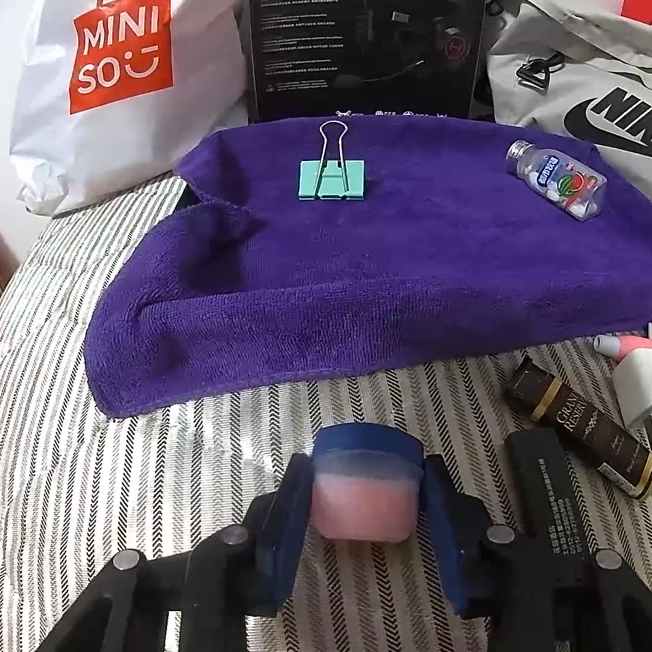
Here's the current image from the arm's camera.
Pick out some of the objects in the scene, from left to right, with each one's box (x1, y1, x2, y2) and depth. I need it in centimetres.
teal binder clip: [299, 120, 364, 200]; 21.0 cm
black rectangular box: [505, 428, 588, 558]; 11.9 cm
clear plastic candy bottle: [507, 141, 607, 221]; 21.0 cm

